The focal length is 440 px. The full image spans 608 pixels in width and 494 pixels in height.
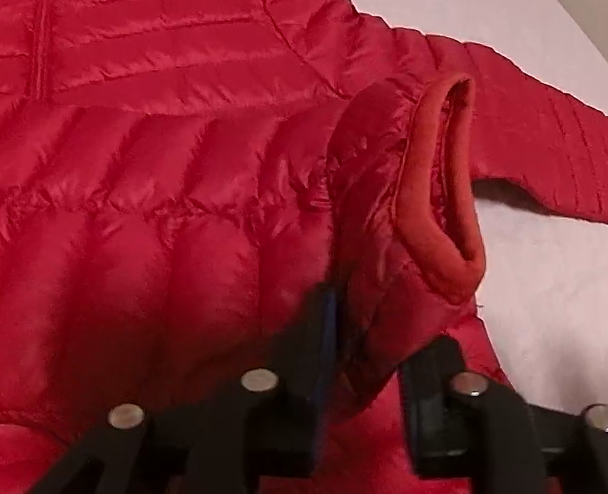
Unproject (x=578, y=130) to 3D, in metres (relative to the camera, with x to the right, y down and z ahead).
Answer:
(0.235, -0.096, 0.313)

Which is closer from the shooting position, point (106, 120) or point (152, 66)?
point (106, 120)

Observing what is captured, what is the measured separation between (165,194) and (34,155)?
0.210ft

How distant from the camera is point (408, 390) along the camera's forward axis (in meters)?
0.080

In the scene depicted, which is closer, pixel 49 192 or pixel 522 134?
pixel 49 192

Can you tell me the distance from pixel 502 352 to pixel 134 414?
0.200 meters

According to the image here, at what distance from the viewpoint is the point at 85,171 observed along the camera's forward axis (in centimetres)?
16.1

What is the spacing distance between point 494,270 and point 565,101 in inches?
8.22

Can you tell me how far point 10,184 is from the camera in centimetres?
15.2

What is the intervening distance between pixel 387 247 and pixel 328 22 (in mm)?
236

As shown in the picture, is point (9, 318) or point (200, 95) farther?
point (200, 95)

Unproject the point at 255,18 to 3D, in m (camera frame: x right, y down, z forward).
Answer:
(-0.035, -0.142, 0.248)

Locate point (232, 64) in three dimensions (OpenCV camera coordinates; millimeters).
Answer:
(-42, -100, 227)

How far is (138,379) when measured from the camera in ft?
0.460

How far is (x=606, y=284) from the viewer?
0.267 meters

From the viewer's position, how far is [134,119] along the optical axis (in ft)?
0.585

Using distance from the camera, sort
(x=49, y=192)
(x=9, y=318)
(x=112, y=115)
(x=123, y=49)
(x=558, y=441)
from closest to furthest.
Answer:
(x=558, y=441) → (x=9, y=318) → (x=49, y=192) → (x=112, y=115) → (x=123, y=49)

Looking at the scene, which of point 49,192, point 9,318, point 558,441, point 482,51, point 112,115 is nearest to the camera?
point 558,441

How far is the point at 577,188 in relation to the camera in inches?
11.23

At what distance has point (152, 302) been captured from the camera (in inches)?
5.91

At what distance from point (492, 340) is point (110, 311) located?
18.7cm

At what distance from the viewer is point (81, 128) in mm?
170

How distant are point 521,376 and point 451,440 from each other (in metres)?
0.175
